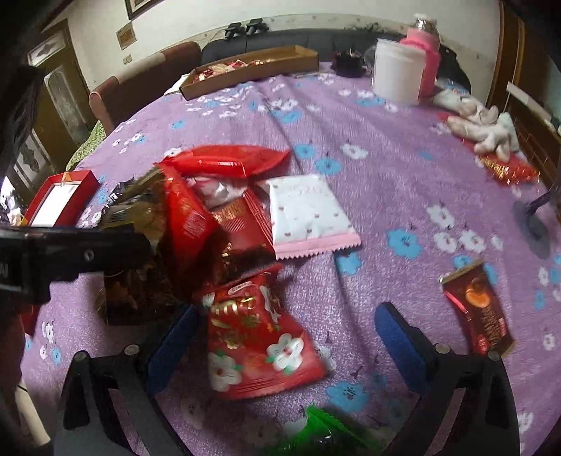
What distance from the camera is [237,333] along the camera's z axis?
0.100 meters

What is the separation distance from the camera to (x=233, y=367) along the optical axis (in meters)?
0.094

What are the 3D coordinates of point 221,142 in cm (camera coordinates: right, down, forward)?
(-7.3, -11.1, 21.7)

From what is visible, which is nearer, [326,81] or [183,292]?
[183,292]

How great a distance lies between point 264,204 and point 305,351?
0.101m

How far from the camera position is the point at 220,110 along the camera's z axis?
0.900ft

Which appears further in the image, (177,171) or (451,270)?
(177,171)

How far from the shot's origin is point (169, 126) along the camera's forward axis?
0.280m

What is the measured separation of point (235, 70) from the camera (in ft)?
1.062

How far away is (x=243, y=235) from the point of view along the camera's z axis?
0.127 metres

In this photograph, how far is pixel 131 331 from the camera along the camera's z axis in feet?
0.371

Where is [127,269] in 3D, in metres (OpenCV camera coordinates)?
(-0.078, 0.014, 0.085)

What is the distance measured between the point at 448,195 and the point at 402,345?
151 millimetres

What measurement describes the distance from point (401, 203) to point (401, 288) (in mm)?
71

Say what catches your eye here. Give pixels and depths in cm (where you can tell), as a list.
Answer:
- brown-red packet [480, 308]
- pink bottle [429, 50]
- green packet [329, 435]
- soft toy [487, 129]
- white jar [397, 75]: 21.8 cm
- white-pink packet [305, 214]: 13.4 cm

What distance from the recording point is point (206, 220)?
12.1 centimetres

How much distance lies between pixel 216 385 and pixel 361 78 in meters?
0.510

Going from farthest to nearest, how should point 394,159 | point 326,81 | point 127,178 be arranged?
1. point 326,81
2. point 127,178
3. point 394,159
